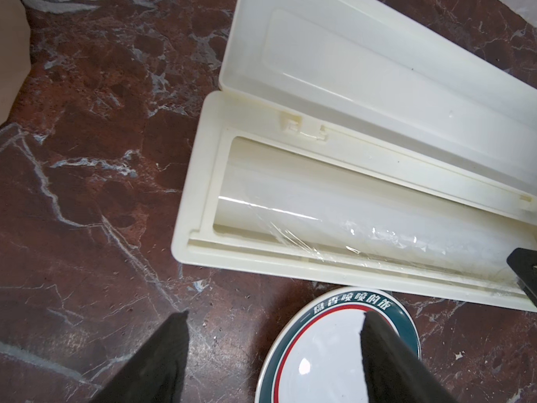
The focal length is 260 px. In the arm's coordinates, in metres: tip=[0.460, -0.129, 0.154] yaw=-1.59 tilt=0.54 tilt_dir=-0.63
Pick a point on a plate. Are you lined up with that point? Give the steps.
Plate: pixel (312, 369)
Going straight down, the gripper lands at: (240, 267)
Gap right in the image ≈ 0.086 m
Gap up in the image ≈ -0.132 m
Image right, in the arm's axes = (cos(yaw), sin(yaw)) = (cos(-1.59), sin(-1.59)) = (-0.019, -1.000)
Image up, in the arm's axes = (-sin(yaw), cos(yaw)) = (1.000, -0.019)
Move = gap right × image right + gap up × image up = 0.086 × (-0.019, -1.000) + (-0.132) × (1.000, -0.019) = (-0.134, -0.083) m
Goal = tip + move = (0.460, -0.129) + (-0.134, -0.083) = (0.326, -0.212) m
Length of the move = √((-0.134)² + (-0.083)²) = 0.158 m
Lined up (within 0.02 m)? 0.158 ≥ 0.02, so no
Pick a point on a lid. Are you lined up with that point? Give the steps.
Lid: pixel (326, 53)
Going straight down, the gripper lands at: (240, 267)
Gap right in the image ≈ 0.053 m
Gap up in the image ≈ 0.118 m
Image right, in the arm's axes = (cos(yaw), sin(yaw)) = (cos(-1.59), sin(-1.59)) = (-0.019, -1.000)
Image up, in the arm's axes = (-sin(yaw), cos(yaw)) = (1.000, -0.019)
Move = gap right × image right + gap up × image up = 0.053 × (-0.019, -1.000) + 0.118 × (1.000, -0.019) = (0.117, -0.055) m
Goal = tip + move = (0.460, -0.129) + (0.117, -0.055) = (0.577, -0.184) m
Length of the move = √(0.117² + (-0.055)²) = 0.129 m
Lined up (within 0.02 m)? 0.129 ≥ 0.02, so no
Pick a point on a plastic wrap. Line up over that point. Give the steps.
Plastic wrap: pixel (292, 200)
Going straight down, the gripper lands at: (240, 267)
Gap right in the image ≈ 0.031 m
Gap up in the image ≈ 0.035 m
Image right, in the arm's axes = (cos(yaw), sin(yaw)) = (cos(-1.59), sin(-1.59)) = (-0.019, -1.000)
Image up, in the arm's axes = (-sin(yaw), cos(yaw)) = (1.000, -0.019)
Move = gap right × image right + gap up × image up = 0.031 × (-0.019, -1.000) + 0.035 × (1.000, -0.019) = (0.034, -0.032) m
Goal = tip + move = (0.460, -0.129) + (0.034, -0.032) = (0.494, -0.161) m
Length of the move = √(0.034² + (-0.032)²) = 0.047 m
Already lined up (within 0.02 m)? 0.047 ≥ 0.02, so no
